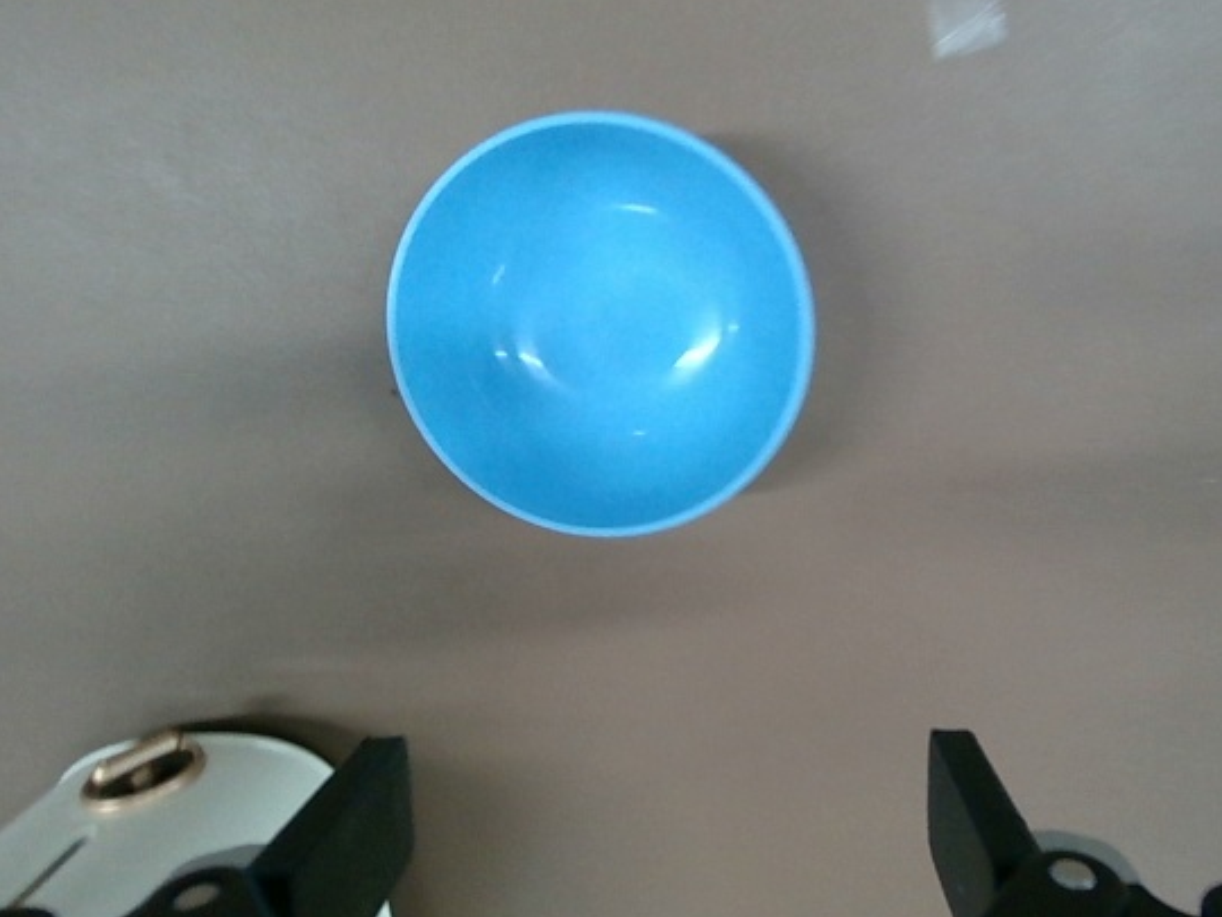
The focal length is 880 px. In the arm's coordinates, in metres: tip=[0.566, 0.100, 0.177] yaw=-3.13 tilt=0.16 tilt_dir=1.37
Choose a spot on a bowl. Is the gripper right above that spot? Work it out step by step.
Bowl: at (603, 324)
Spot straight below the gripper: (710, 515)
Offset right in the image ≈ -0.040 m
Offset up in the image ≈ 0.057 m
Image right, in the arm's axes = (cos(yaw), sin(yaw)) = (cos(-3.13), sin(-3.13)) = (-1.000, -0.012)
Image up, in the arm's axes = (-sin(yaw), cos(yaw)) = (0.012, -1.000)
Move = offset right × image right + offset up × image up = -0.040 × (-1.000, -0.012) + 0.057 × (0.012, -1.000) = (0.041, -0.057) m
Target = tip + move = (0.566, 0.100) + (0.041, -0.057) = (0.607, 0.043) m
Distance to move = √(0.041² + (-0.057)²) = 0.070 m
Lined up (within 0.02 m)? 0.070 ≥ 0.02, so no
